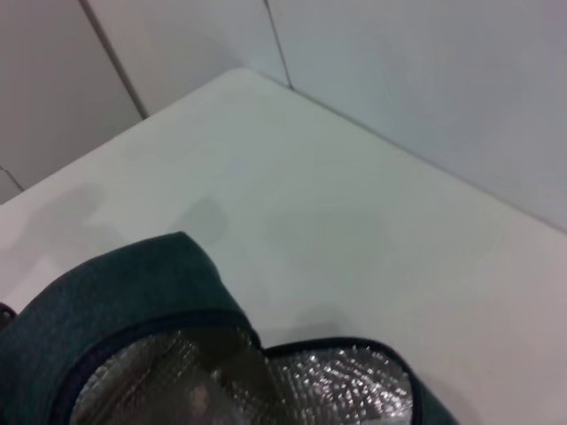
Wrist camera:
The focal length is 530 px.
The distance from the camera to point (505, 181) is 415 mm.
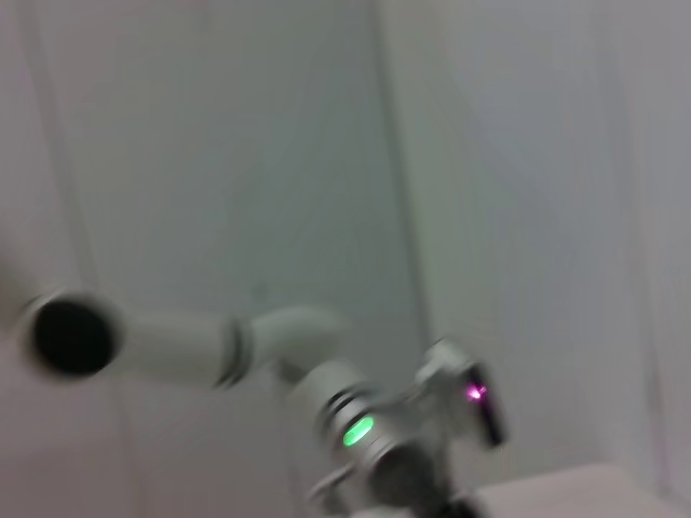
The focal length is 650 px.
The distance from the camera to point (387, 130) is 1392 mm.
